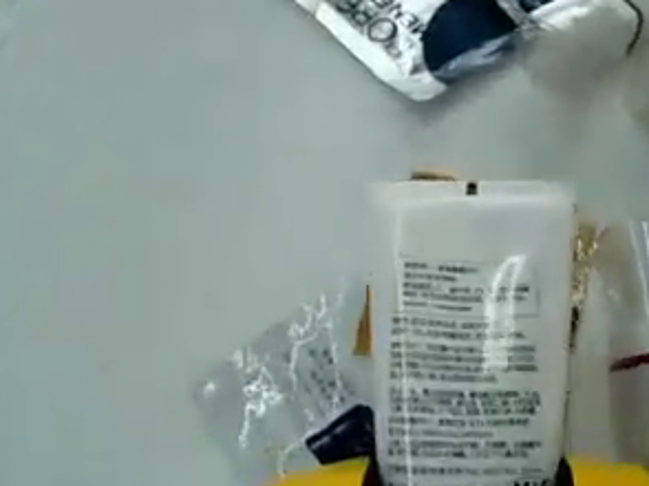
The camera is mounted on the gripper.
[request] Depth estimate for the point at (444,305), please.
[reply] About 9.6 centimetres.
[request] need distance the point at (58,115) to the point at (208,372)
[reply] About 14.8 centimetres.
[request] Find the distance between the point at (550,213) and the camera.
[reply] About 9.0 centimetres.
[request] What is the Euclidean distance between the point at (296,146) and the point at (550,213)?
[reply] About 9.6 centimetres.
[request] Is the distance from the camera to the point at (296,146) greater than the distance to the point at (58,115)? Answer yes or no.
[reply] No.
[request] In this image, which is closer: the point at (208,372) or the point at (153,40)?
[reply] The point at (208,372).
